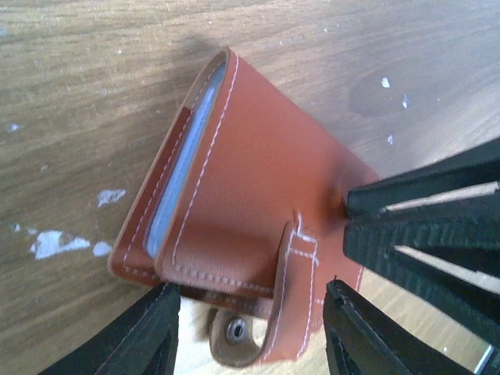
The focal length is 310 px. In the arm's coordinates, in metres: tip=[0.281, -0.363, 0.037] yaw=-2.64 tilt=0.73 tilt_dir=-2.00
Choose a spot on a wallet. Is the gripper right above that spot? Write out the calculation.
Wallet: at (237, 218)
Where the gripper would land: (245, 297)
Error right in the picture ≈ -0.003 m
Error up in the picture ≈ 0.027 m
Picture right, in the arm's axes = (cos(yaw), sin(yaw)) = (cos(-2.64), sin(-2.64)) = (-0.877, -0.481)
Picture up, in the arm's axes = (-sin(yaw), cos(yaw)) = (0.481, -0.877)
Move = error right × picture right + error up × picture up = -0.003 × (-0.877, -0.481) + 0.027 × (0.481, -0.877) = (0.016, -0.022) m
Goal = tip + move = (0.281, -0.363) + (0.016, -0.022) = (0.297, -0.385) m
Distance to move = √(0.016² + (-0.022)²) = 0.027 m
Lined up (within 0.02 m)? 0.027 ≥ 0.02, so no
